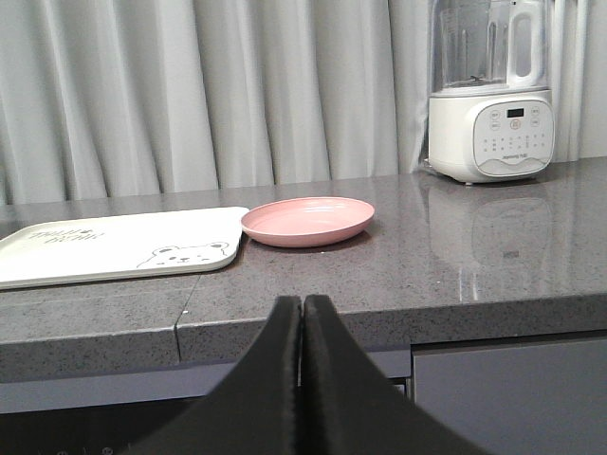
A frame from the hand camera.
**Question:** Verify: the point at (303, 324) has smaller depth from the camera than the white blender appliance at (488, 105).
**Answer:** yes

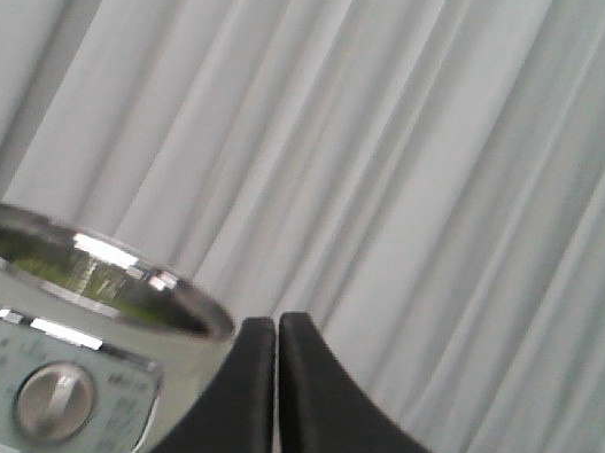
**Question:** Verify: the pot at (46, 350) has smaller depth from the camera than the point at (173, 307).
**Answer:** yes

